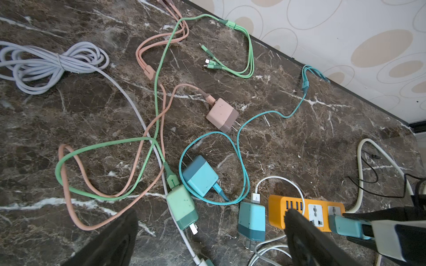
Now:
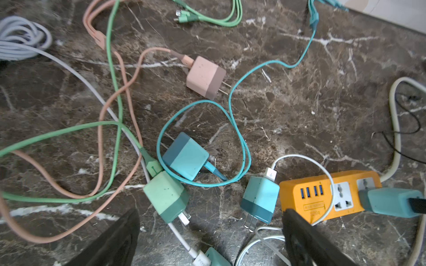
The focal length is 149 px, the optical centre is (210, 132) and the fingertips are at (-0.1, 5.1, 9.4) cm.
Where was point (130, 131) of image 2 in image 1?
[159, 148]
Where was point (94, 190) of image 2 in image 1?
[120, 192]
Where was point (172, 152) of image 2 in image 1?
[191, 170]
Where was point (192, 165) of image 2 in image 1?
[204, 183]
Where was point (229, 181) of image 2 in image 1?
[231, 202]
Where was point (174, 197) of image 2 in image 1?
[191, 208]
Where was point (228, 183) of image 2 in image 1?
[229, 204]
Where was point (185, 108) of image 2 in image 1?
[203, 136]
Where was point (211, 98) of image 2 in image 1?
[223, 131]
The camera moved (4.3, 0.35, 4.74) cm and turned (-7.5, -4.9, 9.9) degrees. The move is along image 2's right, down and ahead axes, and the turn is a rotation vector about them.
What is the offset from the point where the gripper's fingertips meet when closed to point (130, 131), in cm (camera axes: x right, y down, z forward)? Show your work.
Same point in image 1: (159, 148)
Lens distortion: small
Without the rotation = (159, 148) rotated by (7.5, 4.9, -9.9) degrees = (175, 136)
Disparity in x = 175 - 130 = 45 px
Pixels from centre = 175 - 210 = -35 px
Depth = (focal length * move right - pixels from centre * move ahead) / disparity = (149 * 4.3 - (-35) * 4.74) / 45 = (640.7 - (-165.9)) / 45 = 806.6 / 45 = 17.9 cm
Right of the camera = (x - centre x) * depth / focal length = (130 - 210) * 17.9 / 149 = -9.6 cm
Down from the camera = (y - centre y) * depth / focal length = (131 - 132) * 17.9 / 149 = -0.1 cm
Offset = (right, down, depth) - fingertips = (-9.6, -0.1, 17.9) - (-0.1, 5.1, 9.4) = (-9.5, -5.2, 8.5) cm
Between the fingers? no
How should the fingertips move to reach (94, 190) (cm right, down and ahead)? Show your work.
Same point in image 1: (120, 192)
Lens distortion: small
Without the rotation = (120, 192) rotated by (7.5, 4.9, -9.9) degrees = (149, 180)
Disparity in x = 149 - 94 = 55 px
Pixels from centre = 149 - 210 = -61 px
Depth = (focal length * move right - pixels from centre * move ahead) / disparity = (149 * 4.3 - (-61) * 4.74) / 55 = (640.7 - (-289.14)) / 55 = 929.84 / 55 = 16.9 cm
Right of the camera ~ -13.2 cm
Down from the camera ~ 6.2 cm
Offset = (right, down, depth) - fingertips = (-13.2, 6.2, 16.9) - (-0.1, 5.1, 9.4) = (-13.1, 1.1, 7.5) cm
Between the fingers? no
